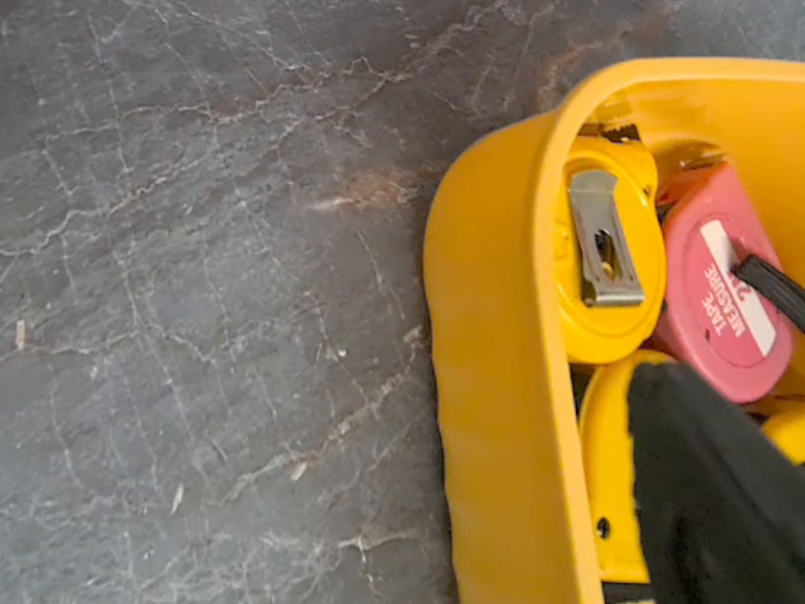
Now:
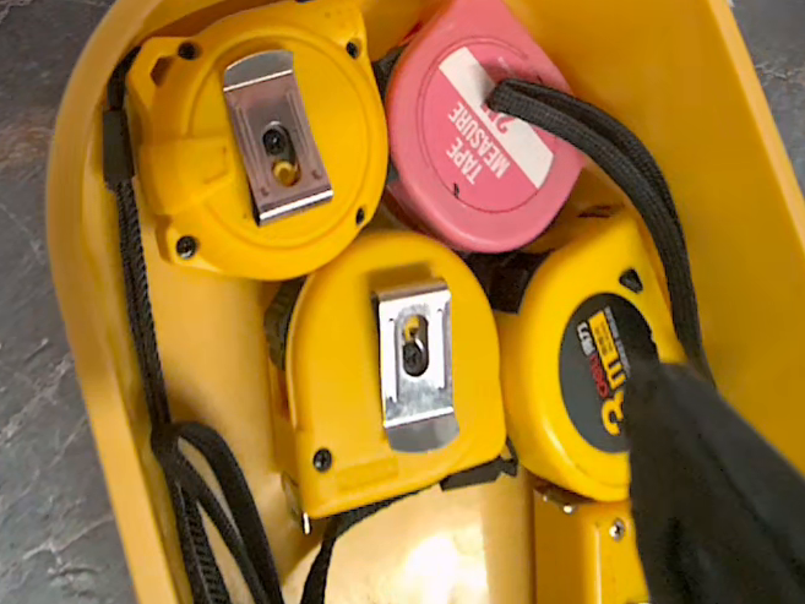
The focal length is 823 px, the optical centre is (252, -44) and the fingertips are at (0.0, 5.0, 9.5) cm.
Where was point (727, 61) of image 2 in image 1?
out of view
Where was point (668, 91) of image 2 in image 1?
out of view
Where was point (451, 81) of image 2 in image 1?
[708, 244]
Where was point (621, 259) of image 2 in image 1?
out of view
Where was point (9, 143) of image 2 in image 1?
[371, 187]
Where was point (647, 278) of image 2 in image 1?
out of view
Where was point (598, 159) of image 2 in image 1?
out of view
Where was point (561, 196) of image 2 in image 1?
[780, 370]
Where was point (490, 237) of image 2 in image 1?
[729, 385]
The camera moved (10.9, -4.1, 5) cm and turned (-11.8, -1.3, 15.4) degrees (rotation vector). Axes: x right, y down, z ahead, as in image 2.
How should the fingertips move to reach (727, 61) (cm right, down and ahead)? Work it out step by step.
In image 1: out of view, so can't triangulate
Estimated depth ~ 19.5 cm
Right of the camera ~ 11.2 cm
Down from the camera ~ 2.3 cm
From the fingertips = (right, down, depth) - fingertips = (11.2, 2.3, 19.5) - (0.0, 5.0, 9.5) = (11.2, -2.7, 10.0) cm
Is that point where the fingertips would close? no
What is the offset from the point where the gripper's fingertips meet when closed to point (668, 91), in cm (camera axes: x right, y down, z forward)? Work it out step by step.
In image 1: out of view, so can't triangulate
Estimated depth ~ 21.0 cm
Right of the camera ~ 10.6 cm
Down from the camera ~ 3.2 cm
From the fingertips = (right, down, depth) - fingertips = (10.6, 3.2, 21.0) - (0.0, 5.0, 9.5) = (10.6, -1.8, 11.5) cm
Is that point where the fingertips would close? no
